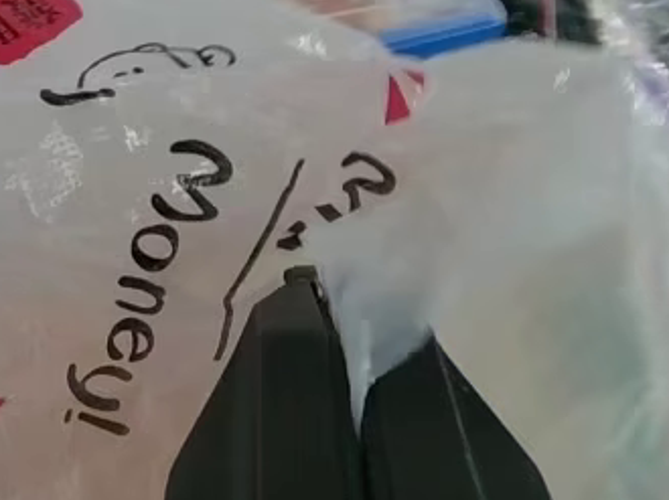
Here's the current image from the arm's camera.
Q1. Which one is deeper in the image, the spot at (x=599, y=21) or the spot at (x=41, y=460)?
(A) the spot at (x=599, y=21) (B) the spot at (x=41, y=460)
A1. A

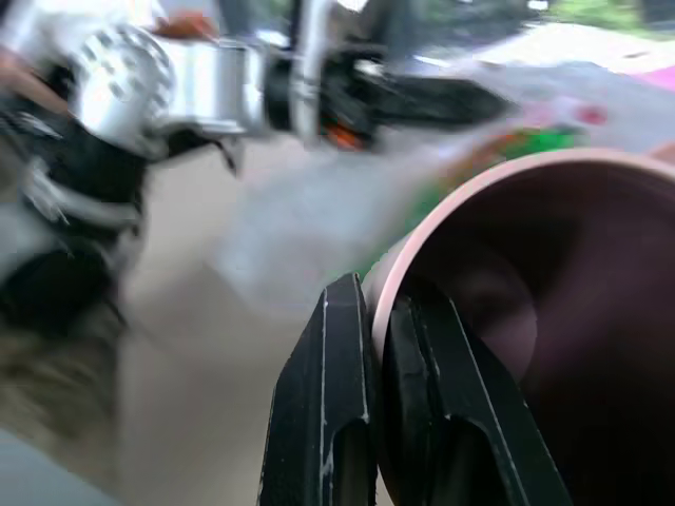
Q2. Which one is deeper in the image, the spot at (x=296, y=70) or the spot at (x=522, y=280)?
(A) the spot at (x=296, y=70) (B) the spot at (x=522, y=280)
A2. A

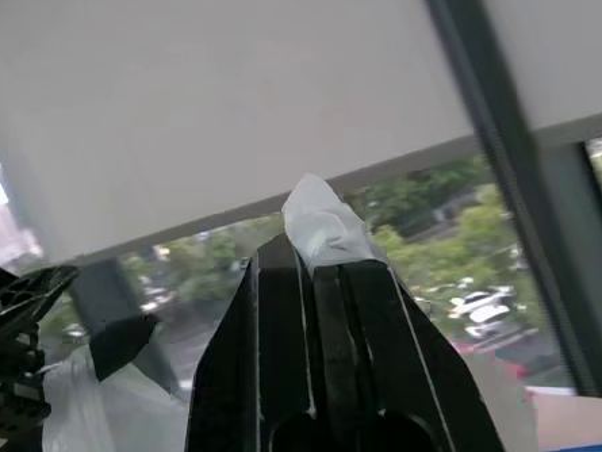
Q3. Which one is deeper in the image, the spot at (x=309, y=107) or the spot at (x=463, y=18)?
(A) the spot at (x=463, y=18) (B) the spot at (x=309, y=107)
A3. B

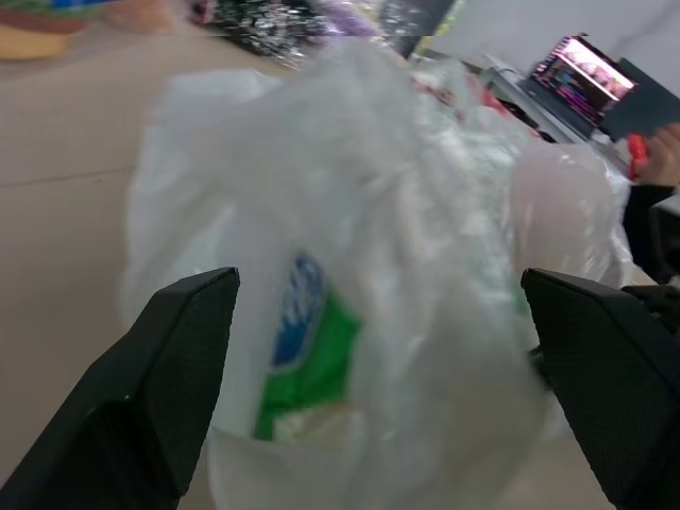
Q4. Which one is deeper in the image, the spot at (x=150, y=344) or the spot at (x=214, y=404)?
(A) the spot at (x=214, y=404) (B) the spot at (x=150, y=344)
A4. A

